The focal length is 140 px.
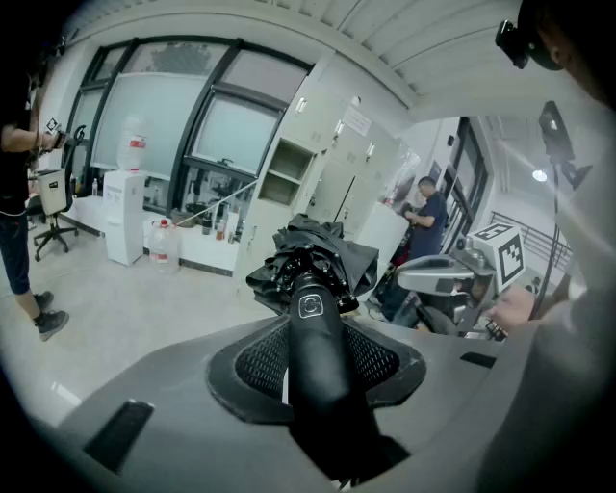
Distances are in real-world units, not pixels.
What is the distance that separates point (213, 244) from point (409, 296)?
80.30 inches

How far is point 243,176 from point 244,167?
0.113m

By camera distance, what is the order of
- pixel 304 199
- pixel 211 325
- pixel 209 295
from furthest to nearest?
1. pixel 209 295
2. pixel 211 325
3. pixel 304 199

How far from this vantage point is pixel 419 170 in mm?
1229

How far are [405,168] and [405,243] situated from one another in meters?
0.762

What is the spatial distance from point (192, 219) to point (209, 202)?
1.004 ft

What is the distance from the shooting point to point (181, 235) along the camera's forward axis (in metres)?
1.191

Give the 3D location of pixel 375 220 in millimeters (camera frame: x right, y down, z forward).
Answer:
(555, -225, 1163)

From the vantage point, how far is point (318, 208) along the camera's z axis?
1031 mm

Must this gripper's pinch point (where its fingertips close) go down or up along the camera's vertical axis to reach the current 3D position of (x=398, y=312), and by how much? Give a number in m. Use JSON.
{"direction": "down", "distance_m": 0.616}

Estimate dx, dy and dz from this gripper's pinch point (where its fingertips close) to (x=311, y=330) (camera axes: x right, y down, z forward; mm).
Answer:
(-7, 7, -15)

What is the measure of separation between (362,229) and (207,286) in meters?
1.560

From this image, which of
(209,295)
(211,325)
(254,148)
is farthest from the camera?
(254,148)

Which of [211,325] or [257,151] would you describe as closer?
[211,325]

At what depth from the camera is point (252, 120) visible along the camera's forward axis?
3.904 ft

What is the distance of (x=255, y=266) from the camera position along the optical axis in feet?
3.564

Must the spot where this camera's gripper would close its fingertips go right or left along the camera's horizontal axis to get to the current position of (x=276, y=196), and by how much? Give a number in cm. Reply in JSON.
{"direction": "left", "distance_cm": 32.0}

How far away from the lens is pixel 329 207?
1.051 meters

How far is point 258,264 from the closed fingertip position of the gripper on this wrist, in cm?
106.4

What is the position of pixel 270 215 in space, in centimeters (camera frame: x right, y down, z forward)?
(-26.9, -21.3, 95.8)

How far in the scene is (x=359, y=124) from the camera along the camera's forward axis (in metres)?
0.835

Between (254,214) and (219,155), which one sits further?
(219,155)

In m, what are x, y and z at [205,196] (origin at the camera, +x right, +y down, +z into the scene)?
(-1.261, -0.596, 1.475)

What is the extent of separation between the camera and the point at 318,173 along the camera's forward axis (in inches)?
27.73

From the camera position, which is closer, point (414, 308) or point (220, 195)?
point (414, 308)

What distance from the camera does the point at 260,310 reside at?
4.124 ft

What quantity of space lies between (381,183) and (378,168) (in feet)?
0.428
